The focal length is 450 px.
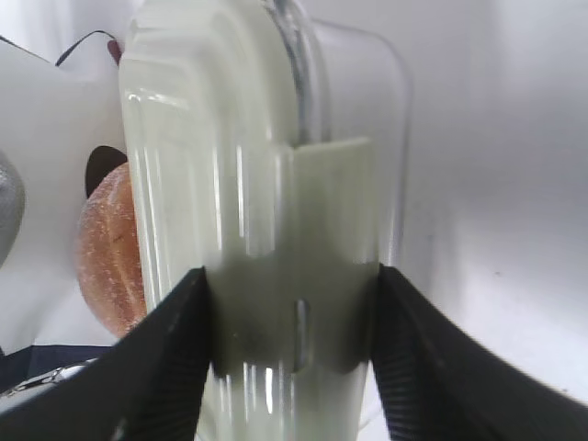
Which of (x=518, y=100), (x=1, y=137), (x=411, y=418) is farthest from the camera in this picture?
(x=1, y=137)

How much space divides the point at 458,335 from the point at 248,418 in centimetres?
5.8

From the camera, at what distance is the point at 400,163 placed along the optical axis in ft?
0.491

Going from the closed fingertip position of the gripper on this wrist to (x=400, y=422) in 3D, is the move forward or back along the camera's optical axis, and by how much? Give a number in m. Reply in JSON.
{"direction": "back", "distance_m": 0.028}

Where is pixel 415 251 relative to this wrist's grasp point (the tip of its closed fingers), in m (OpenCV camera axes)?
(0.041, -0.010, 0.029)

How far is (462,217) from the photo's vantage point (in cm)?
13.4

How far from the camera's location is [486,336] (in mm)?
134

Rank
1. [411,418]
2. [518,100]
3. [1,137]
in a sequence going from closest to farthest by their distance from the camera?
1. [411,418]
2. [518,100]
3. [1,137]

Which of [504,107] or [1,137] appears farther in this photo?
[1,137]

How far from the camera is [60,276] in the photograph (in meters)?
0.260

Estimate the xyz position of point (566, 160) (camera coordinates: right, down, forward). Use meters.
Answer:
(0.065, -0.010, 0.109)

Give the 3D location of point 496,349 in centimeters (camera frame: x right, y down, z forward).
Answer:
(5.8, 4.2, 13.2)

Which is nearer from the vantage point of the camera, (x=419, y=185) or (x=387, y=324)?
(x=387, y=324)

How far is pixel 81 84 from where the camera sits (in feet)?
0.884

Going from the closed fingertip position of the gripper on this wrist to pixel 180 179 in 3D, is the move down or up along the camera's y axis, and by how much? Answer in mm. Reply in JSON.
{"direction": "up", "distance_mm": 32}

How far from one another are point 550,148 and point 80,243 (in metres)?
0.220

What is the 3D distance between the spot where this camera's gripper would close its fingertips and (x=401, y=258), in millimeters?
51

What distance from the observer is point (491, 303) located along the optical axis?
0.131 meters

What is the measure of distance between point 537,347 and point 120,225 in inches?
7.55

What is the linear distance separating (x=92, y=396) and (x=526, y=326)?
10.9 cm

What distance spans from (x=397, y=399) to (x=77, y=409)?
6.1 centimetres

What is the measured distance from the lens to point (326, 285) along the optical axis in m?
0.096

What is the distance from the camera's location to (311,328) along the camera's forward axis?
0.097 m

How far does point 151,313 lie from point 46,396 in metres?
0.027

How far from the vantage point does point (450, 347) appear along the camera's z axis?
3.15 inches

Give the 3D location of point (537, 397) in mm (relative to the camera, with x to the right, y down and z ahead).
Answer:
(35, 28, 65)
